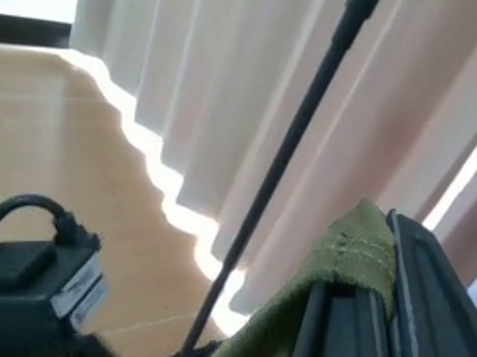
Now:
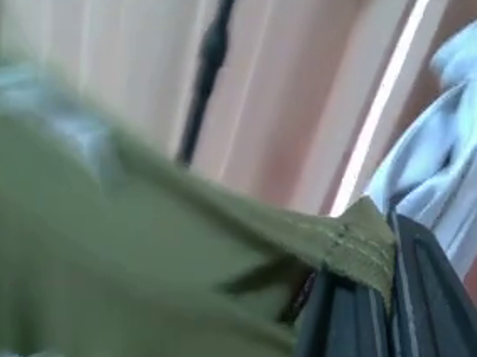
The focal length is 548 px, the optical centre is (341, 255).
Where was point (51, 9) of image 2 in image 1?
out of view
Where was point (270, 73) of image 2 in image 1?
[415, 32]
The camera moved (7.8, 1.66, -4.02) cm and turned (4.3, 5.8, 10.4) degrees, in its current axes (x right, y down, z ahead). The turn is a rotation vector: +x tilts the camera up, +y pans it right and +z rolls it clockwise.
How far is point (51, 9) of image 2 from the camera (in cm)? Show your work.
Match in image 1: out of view, so can't triangulate
Depth ≈ 104.5 cm
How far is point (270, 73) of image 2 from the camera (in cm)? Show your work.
Match in image 1: (415, 32)
Lens distortion: small
Without the rotation = (415, 32) rotated by (-4.3, -5.8, -10.4) degrees = (322, 75)
Parallax in x = 322 − 270 = 52 px
Pixels from centre = 322 − 341 = -19 px
Depth = (focal length × move right − pixels from centre × move ahead) ÷ parallax = (548 × 7.8 − (-19) × (-4.02)) ÷ 52 = (4274.4 − 76.38) ÷ 52 = 4198.02 ÷ 52 = 80.7 cm
